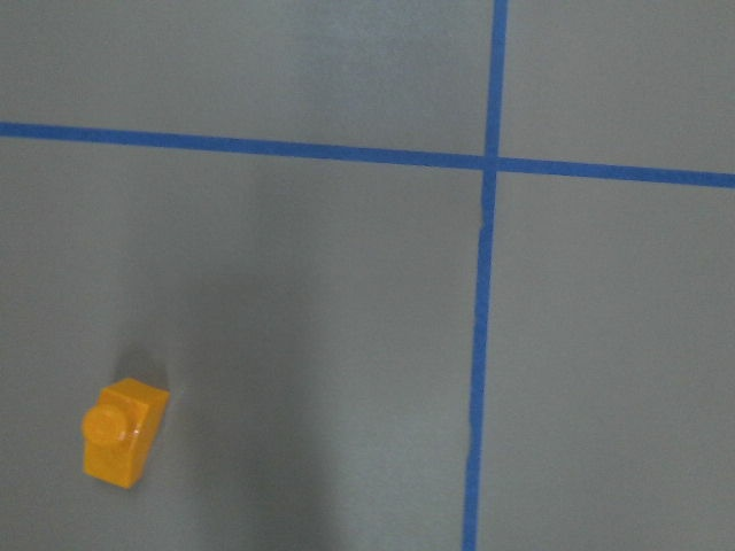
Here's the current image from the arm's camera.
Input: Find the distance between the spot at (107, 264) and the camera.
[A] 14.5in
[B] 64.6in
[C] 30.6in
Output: A
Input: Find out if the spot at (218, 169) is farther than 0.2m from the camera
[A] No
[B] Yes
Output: B
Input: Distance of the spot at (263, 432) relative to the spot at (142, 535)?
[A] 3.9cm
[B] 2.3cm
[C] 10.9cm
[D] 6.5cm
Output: C
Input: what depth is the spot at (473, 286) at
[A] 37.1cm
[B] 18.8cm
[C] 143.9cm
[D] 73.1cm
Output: A
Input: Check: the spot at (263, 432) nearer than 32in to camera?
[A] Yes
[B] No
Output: A
